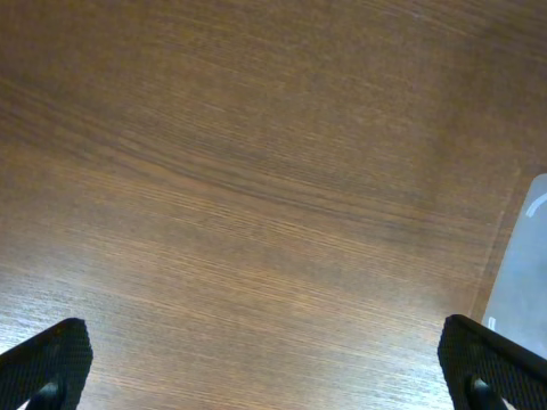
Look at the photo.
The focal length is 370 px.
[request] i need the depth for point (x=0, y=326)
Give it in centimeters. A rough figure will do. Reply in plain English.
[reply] I'd estimate 30cm.
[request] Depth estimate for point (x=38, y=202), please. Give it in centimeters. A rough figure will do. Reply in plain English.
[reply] Around 29cm.
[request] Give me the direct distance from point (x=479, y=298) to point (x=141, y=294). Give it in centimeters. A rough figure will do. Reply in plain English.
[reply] My estimate is 28cm.
